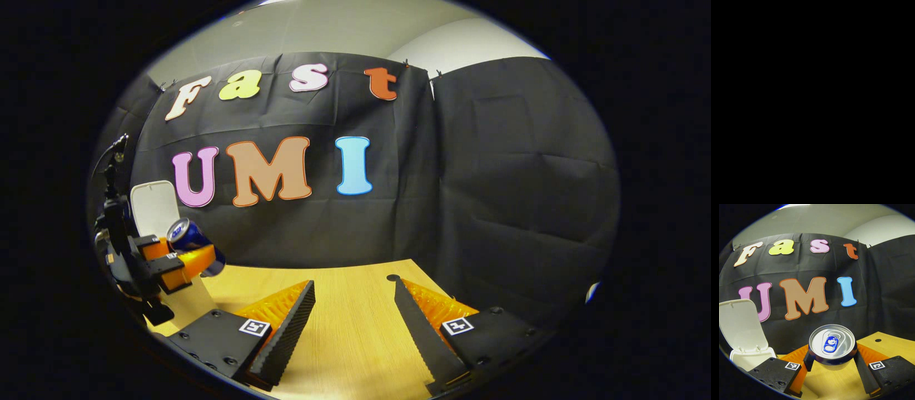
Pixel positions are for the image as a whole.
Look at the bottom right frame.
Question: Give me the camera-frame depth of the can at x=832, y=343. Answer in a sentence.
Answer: It's roughly 3.6 inches from the lens.

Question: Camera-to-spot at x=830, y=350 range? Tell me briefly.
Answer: Roughly 3.4 inches.

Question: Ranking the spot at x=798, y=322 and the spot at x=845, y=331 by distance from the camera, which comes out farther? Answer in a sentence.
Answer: The spot at x=798, y=322 sits farther back.

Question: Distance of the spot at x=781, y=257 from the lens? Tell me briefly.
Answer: Roughly 22.3 inches.

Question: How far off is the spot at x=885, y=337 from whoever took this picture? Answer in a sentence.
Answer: That's 18.6 inches.

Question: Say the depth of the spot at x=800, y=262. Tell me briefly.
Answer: 23.6 inches, roughly.

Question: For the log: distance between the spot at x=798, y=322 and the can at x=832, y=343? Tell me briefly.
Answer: Best guess: 20.1 inches.

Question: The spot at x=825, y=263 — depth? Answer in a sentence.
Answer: The spot at x=825, y=263 sits about 24.3 inches away.

